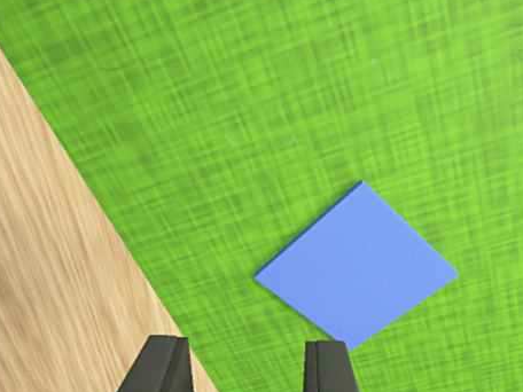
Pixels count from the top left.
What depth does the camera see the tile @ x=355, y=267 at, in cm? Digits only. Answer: 20.5
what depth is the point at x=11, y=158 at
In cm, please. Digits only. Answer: 19.6
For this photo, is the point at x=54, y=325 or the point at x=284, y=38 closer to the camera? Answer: point at x=284, y=38
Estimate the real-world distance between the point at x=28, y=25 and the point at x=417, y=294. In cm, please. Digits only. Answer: 19.2
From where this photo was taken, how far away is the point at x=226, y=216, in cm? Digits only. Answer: 20.1
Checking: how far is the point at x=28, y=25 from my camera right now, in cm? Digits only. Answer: 17.3
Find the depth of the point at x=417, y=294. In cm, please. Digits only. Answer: 20.9
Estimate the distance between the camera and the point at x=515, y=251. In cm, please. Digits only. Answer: 20.1
